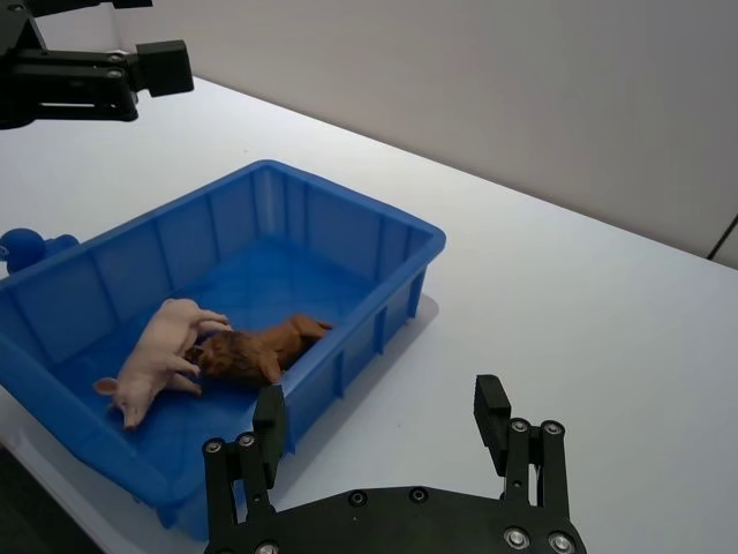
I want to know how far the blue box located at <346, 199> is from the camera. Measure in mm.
Approximately 357 mm.
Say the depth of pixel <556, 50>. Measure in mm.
That's 443 mm.
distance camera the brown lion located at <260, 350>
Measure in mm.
281 mm.
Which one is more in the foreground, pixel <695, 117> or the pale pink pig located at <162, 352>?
The nearer one is the pale pink pig located at <162, 352>.
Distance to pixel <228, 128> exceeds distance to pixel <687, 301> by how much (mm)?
By about 188 mm.
